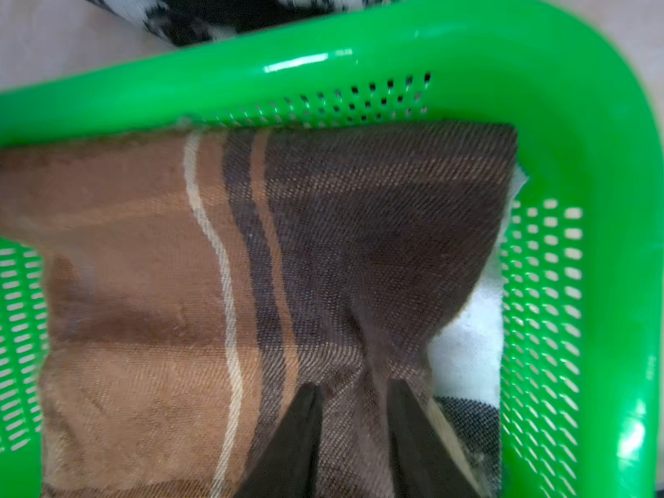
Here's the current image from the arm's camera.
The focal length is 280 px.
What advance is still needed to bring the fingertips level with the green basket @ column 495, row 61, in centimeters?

5.7

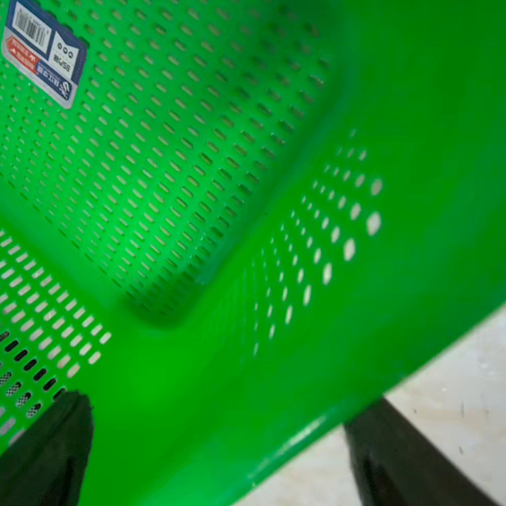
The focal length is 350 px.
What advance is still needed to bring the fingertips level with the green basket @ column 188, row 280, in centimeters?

9.6

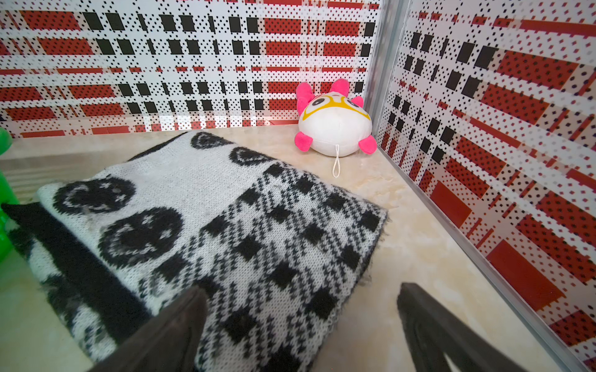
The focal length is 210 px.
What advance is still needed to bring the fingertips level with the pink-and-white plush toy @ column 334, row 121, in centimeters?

27.3

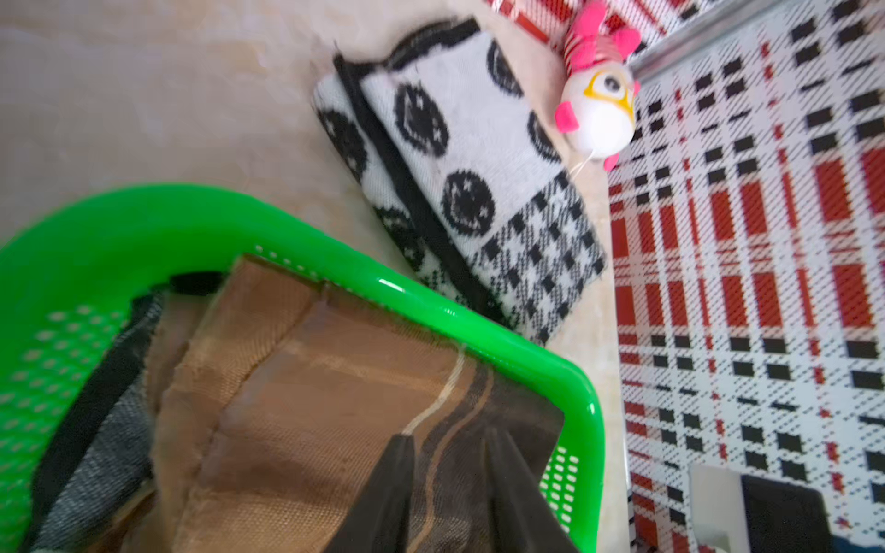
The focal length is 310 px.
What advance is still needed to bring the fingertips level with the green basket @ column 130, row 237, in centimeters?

6.2

